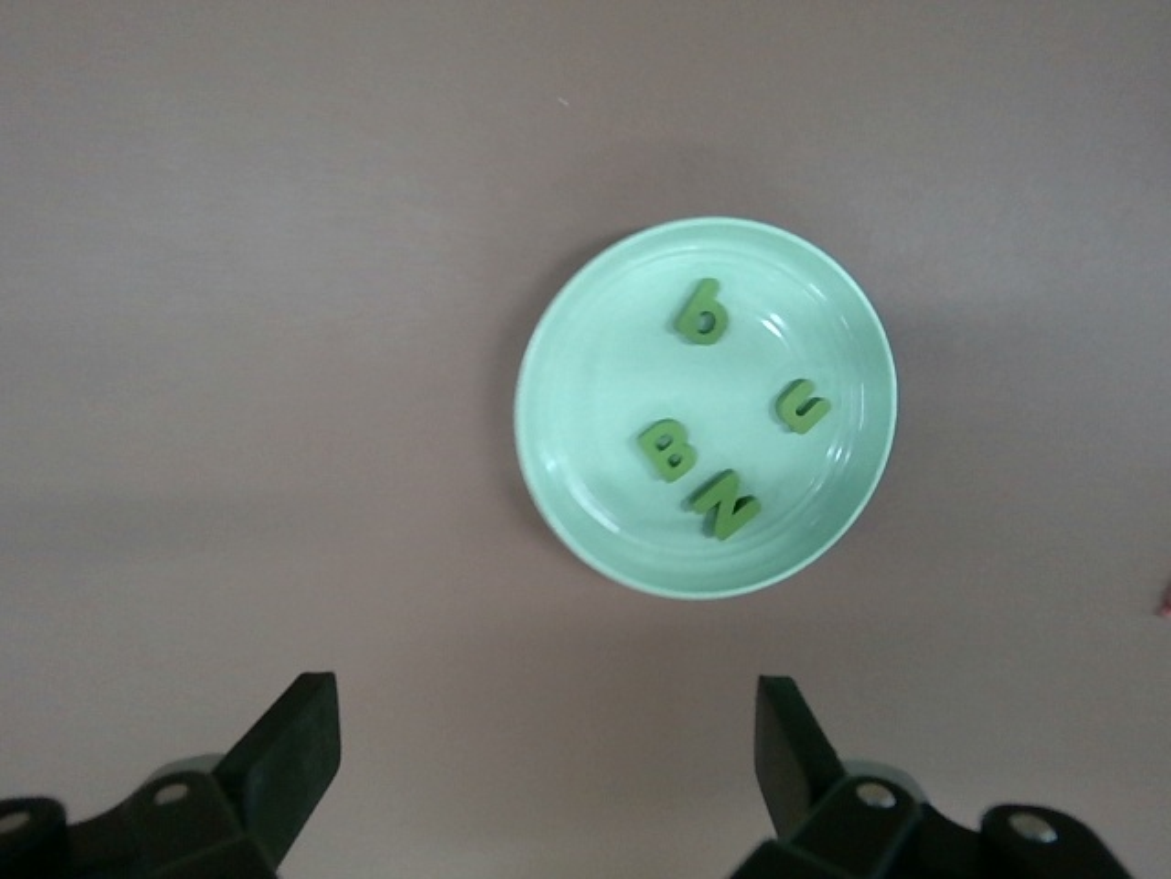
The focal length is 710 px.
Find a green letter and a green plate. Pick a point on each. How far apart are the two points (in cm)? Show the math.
Green letter: pixel (665, 447), depth ≈ 38.7 cm
Green plate: pixel (705, 389), depth ≈ 38.9 cm
Difference in the image plane ≈ 3.9 cm
Depth difference = 38.9 − 38.7 = 0.2 cm
Distance = √(difference in the image plane² + depth difference²) = √(3.9² + 0.2²) = 3.9 cm
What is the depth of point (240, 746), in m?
0.12
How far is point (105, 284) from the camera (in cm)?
35.7
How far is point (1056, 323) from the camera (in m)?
0.40
